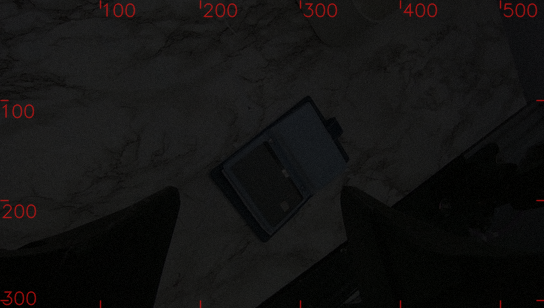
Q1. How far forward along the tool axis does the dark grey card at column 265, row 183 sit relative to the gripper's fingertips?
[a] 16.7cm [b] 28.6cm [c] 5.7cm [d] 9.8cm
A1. d

